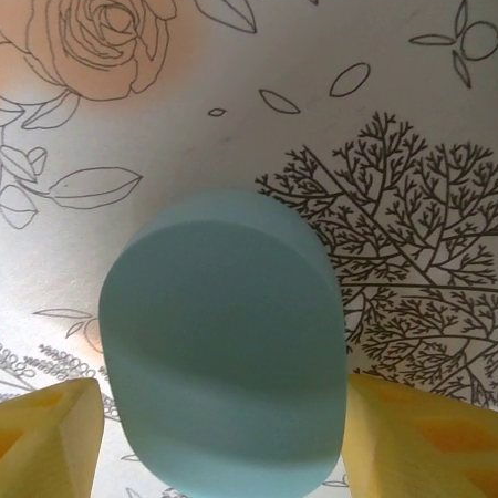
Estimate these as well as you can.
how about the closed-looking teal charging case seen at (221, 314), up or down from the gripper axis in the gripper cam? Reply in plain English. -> In the camera picture, the vertical way to aim at the closed-looking teal charging case seen at (221, 314) is up.
